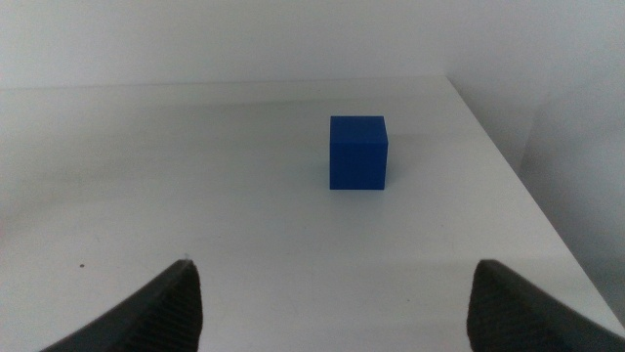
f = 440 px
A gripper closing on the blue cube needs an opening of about 1.9 inches.
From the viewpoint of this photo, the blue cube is 14.5 inches away.
